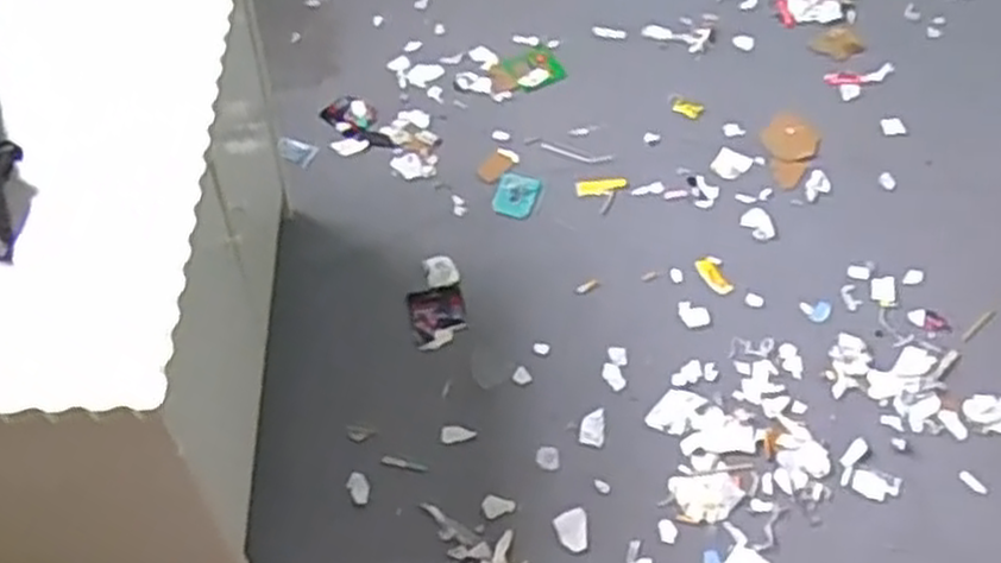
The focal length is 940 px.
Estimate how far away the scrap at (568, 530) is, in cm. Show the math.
Endpoints: (576, 507), (576, 553)
Actual size ≈ 7.2 cm
Size in pixels = 553 - 507 = 46 px
Distance from the camera = focal length * actual size / size in pixels = 940 * 7.2 / 46 = 147.1 cm
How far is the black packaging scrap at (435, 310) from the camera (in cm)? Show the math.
Endpoints: (408, 319), (466, 308)
Actual size ≈ 10.5 cm
Size in pixels = sqrt((466 - 408)^2 + (319 - 308)^2) = 59 px
Distance from the camera = focal length * actual size / size in pixels = 940 * 10.5 / 59 = 167.3 cm
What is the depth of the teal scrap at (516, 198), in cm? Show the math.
Endpoints: (523, 175), (509, 217)
Actual size ≈ 8.8 cm
Size in pixels = sqrt((523 - 509)^2 + (217 - 175)^2) = 44 px
Distance from the camera = focal length * actual size / size in pixels = 940 * 8.8 / 44 = 188.0 cm
